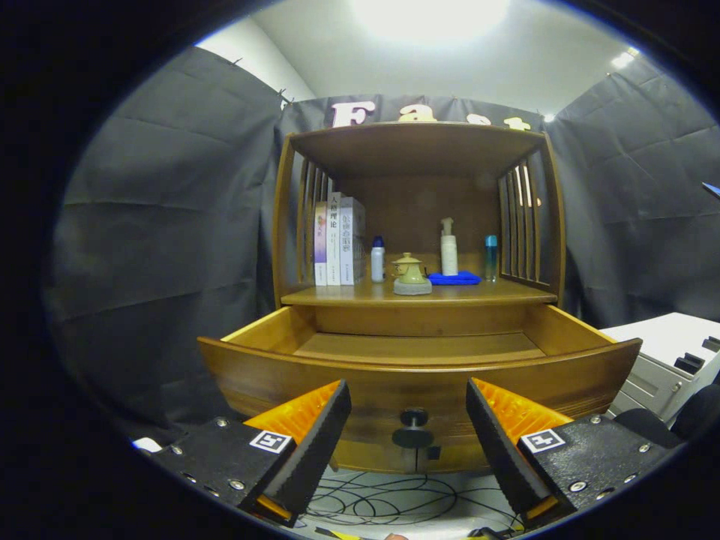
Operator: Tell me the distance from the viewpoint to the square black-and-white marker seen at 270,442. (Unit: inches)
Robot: 2.6
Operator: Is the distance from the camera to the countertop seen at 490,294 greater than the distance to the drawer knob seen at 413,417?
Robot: yes
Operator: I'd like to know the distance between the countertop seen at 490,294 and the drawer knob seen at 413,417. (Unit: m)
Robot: 0.323
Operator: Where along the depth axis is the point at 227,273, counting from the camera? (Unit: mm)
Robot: 936
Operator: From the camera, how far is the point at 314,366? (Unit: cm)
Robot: 19.8
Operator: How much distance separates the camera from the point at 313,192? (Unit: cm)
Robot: 58.9
